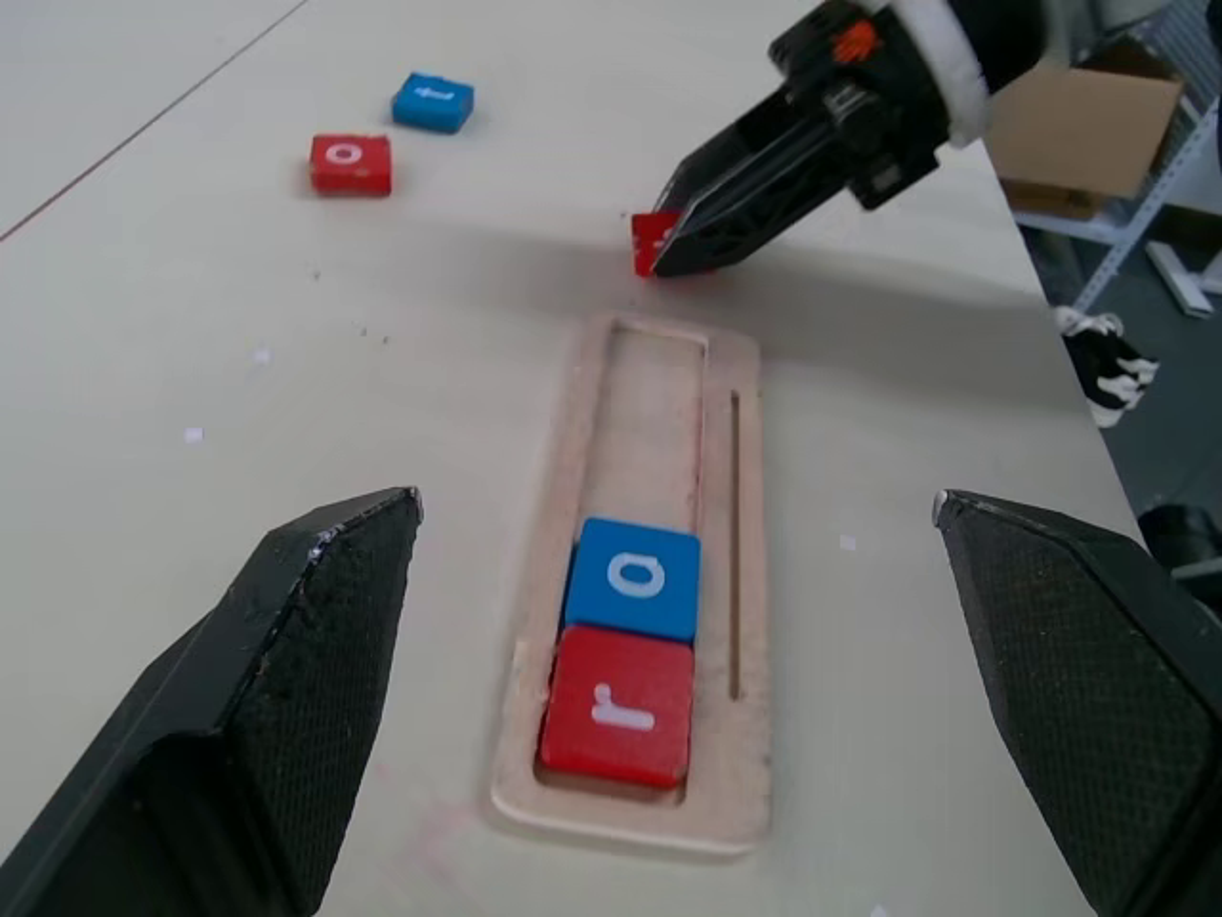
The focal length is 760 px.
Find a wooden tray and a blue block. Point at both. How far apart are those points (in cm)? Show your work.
Wooden tray: at (659, 419), depth ≈ 22.9 cm
Blue block: at (634, 581), depth ≈ 18.5 cm
Gap in the image plane ≈ 4.3 cm
Depth gap = 22.9 - 18.5 = 4.4 cm
Straight-line distance = √(gap in the image plane² + depth gap²) = √(4.3² + 4.4²) = 6.2 cm
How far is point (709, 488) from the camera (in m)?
0.211
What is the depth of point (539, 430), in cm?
21.9
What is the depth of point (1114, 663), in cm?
6.8
